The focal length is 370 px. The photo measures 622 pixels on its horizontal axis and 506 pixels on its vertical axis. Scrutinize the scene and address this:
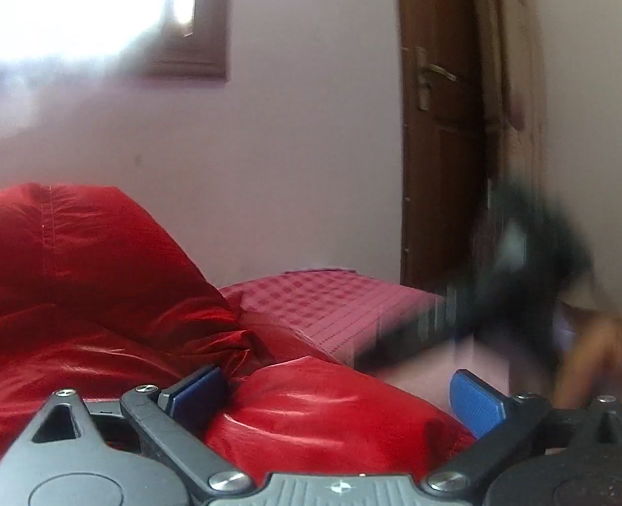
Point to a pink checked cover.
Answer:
(324,301)

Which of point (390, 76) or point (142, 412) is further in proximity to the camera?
point (390, 76)

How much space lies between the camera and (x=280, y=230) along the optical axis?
655 mm

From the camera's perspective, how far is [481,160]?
1.085m

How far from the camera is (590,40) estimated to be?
718mm

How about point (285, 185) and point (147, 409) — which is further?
point (285, 185)

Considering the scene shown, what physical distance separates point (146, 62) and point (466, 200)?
939 millimetres

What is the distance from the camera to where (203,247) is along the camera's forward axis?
0.553 meters

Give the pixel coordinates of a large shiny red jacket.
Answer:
(69, 311)

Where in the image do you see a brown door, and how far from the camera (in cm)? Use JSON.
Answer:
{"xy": [439, 151], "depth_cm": 96.3}

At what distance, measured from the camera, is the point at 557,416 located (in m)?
0.074

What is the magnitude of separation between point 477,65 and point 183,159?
3.075 feet

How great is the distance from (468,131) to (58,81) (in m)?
1.040

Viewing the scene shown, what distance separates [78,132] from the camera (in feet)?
1.277

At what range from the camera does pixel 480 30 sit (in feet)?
3.044

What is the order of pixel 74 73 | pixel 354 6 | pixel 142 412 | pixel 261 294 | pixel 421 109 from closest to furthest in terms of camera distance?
pixel 142 412, pixel 74 73, pixel 261 294, pixel 354 6, pixel 421 109

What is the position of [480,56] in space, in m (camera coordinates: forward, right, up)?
(0.966, 0.504, 0.620)

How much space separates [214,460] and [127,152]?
476mm

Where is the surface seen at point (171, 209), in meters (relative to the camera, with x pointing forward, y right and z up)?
(0.506, -0.197, 0.063)

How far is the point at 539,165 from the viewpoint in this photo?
0.974 m

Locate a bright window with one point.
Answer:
[69,5]
